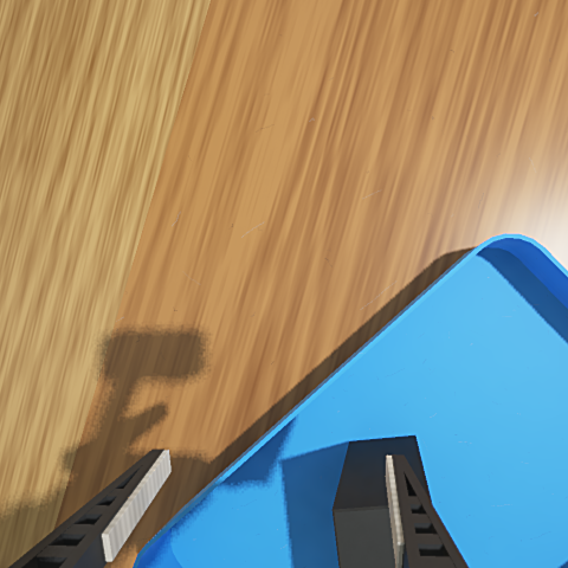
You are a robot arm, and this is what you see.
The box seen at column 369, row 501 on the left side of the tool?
no
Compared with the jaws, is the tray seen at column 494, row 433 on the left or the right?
right
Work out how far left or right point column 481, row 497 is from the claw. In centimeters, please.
9.6 centimeters right
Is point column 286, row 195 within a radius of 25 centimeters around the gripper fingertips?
yes
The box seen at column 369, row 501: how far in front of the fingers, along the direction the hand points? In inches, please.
1.1 inches
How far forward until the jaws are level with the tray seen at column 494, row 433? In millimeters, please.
93 millimeters
